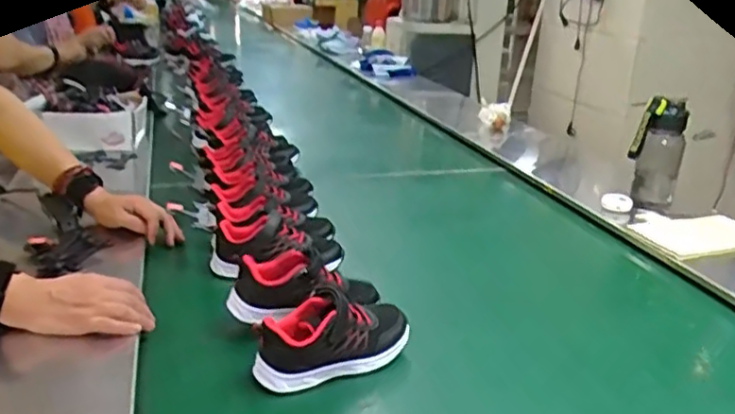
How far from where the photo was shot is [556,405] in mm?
643

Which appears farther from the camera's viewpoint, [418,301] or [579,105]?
[579,105]

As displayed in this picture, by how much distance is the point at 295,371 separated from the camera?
2.238ft

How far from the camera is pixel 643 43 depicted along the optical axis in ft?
7.30

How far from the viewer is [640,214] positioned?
1115 mm

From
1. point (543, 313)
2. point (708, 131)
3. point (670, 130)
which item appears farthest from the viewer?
point (708, 131)

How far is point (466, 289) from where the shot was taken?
802 mm

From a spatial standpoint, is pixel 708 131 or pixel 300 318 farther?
pixel 708 131

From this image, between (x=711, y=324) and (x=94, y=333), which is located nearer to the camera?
(x=94, y=333)

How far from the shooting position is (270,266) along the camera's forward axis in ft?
2.62

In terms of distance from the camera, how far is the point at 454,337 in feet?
2.42

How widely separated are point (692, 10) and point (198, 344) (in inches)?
80.70

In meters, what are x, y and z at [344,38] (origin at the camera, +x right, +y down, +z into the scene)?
(-0.101, -0.738, 2.848)

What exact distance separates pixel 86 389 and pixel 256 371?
0.712 feet

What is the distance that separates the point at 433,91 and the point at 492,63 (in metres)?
0.30

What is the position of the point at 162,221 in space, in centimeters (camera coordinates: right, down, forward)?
(-31.3, 2.2, 99.0)

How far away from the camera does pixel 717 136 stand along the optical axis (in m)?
2.37

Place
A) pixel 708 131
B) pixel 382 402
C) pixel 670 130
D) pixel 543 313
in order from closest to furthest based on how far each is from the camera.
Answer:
pixel 382 402
pixel 543 313
pixel 670 130
pixel 708 131

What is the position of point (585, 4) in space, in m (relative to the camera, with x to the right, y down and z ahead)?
(0.797, -0.742, 2.382)

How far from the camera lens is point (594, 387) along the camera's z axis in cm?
67.9

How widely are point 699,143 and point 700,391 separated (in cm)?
192.9

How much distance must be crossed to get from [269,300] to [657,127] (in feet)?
2.49

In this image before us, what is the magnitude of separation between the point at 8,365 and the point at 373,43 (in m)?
2.05
